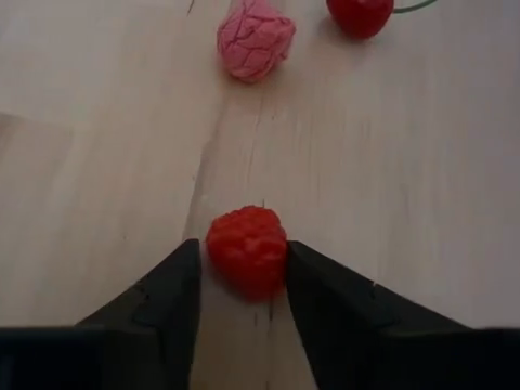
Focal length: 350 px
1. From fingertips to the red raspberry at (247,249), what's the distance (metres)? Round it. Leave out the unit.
0.01
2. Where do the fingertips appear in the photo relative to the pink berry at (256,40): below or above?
below
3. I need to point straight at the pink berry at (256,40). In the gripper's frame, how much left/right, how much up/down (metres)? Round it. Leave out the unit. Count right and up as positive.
[0.01, 0.07]
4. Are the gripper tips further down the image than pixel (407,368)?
no
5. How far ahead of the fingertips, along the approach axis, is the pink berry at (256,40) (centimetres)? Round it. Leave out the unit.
4
